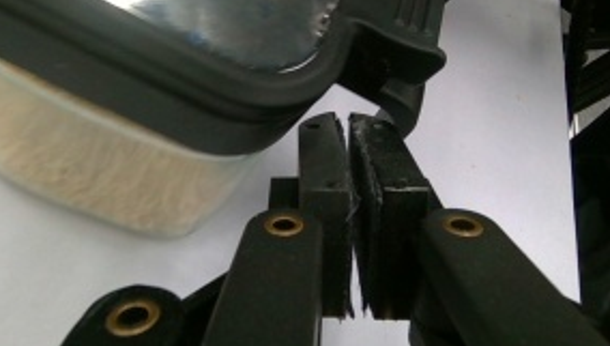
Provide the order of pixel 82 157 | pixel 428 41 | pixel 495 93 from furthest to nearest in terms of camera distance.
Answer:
pixel 495 93 > pixel 82 157 > pixel 428 41

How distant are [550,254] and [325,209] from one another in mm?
168

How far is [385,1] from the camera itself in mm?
85

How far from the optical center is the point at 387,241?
0.078 meters

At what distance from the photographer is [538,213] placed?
21.2 cm

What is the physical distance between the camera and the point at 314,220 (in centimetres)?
7.3

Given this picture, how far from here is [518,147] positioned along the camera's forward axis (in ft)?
0.734

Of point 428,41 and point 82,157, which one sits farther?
point 82,157

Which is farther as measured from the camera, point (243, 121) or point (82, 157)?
point (82, 157)

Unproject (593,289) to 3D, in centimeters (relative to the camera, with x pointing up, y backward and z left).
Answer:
(-6.4, -26.5, -16.1)

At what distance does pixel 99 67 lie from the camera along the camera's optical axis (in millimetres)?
66

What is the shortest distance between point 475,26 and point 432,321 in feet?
0.693

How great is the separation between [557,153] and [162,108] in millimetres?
220

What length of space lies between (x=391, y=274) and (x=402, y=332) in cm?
9.3

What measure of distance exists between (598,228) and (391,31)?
26.9cm

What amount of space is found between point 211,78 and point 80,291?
90mm

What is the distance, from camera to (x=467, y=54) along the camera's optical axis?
0.767 ft

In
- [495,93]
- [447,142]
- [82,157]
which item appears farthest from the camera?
[495,93]

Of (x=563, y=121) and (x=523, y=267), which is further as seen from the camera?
(x=563, y=121)

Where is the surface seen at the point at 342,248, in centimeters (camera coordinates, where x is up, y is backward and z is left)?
(-1.2, -7.9, -0.6)

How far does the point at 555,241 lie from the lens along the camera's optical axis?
0.691 feet

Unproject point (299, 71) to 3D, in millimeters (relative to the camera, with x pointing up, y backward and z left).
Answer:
(15, -71, 1)

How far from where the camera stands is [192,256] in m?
0.143
